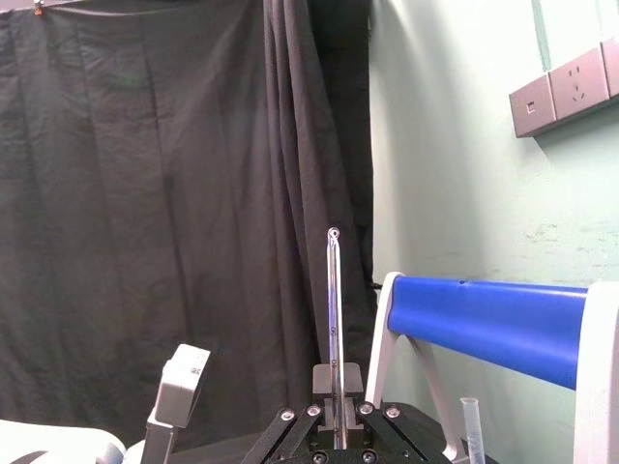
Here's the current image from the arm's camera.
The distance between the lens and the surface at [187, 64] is 117.5 cm.
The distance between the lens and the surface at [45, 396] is 113.5 cm.
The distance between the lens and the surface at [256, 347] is 114.4 cm.
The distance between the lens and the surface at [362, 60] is 122.0 cm.
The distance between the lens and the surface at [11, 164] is 114.9 cm.
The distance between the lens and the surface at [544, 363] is 27.7 cm.
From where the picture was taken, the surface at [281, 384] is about 110.5 cm away.
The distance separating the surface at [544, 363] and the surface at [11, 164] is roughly 143.1 cm.
